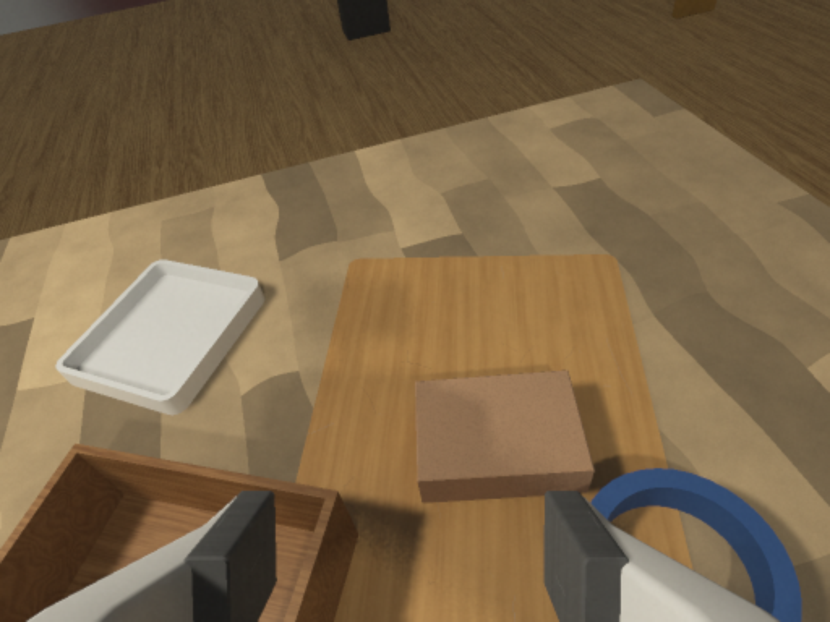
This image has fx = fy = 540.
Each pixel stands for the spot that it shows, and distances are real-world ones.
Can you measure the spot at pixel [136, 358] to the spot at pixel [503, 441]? about 284mm
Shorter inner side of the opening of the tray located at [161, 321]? about 99mm
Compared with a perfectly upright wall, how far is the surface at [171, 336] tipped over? about 90°
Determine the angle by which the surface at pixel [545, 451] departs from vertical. about 90°
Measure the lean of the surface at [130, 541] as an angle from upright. about 90°
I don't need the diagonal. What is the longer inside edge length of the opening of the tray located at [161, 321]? about 114mm
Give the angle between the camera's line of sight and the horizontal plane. about 47°
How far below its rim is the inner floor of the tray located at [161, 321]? about 14mm
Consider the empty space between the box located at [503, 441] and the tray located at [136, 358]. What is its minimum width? about 158mm
